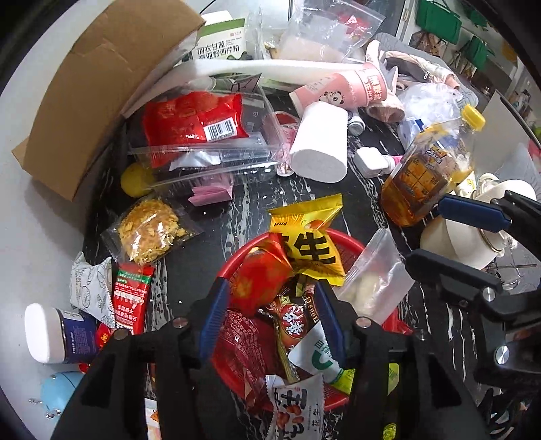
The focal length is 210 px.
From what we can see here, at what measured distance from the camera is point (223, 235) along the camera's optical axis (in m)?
0.256

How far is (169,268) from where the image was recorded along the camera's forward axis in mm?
235

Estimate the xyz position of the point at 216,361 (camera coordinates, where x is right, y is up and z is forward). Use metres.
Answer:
(-0.044, -0.111, 0.145)

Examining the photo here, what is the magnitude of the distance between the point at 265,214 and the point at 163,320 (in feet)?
0.613

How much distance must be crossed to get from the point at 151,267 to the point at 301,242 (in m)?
0.193

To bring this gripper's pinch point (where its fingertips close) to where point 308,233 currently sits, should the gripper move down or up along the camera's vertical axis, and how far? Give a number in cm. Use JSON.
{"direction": "up", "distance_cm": 3.2}

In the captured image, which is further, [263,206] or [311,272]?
[263,206]

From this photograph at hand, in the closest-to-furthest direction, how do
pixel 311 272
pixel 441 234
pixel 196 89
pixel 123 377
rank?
pixel 123 377
pixel 311 272
pixel 441 234
pixel 196 89

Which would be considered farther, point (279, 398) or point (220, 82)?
point (220, 82)

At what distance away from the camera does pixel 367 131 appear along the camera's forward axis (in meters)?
0.360

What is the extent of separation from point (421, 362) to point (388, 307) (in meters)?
0.117

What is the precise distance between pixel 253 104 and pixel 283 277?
0.250 metres

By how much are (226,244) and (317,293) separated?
0.533 ft

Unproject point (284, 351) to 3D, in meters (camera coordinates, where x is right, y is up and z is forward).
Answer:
(0.011, -0.086, 0.128)

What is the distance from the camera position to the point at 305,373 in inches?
4.82

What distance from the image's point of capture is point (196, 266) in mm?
238

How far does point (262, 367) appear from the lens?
135 millimetres

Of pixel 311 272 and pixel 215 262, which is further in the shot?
pixel 215 262

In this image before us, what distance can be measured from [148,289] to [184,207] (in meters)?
0.120

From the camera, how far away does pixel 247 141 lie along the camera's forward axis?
259 millimetres

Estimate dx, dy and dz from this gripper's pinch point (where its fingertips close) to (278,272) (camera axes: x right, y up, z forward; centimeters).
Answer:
(0.7, 0.3, 2.0)

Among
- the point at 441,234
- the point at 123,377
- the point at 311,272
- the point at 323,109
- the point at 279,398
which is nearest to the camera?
the point at 123,377

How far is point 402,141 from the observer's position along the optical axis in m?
0.347

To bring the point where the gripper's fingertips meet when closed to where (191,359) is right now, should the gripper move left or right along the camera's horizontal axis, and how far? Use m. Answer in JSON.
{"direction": "left", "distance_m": 0.029}

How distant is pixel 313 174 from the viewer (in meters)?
0.286

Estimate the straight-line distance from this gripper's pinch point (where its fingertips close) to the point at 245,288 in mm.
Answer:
31

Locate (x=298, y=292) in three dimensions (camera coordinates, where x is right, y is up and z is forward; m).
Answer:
(0.023, -0.050, 0.157)
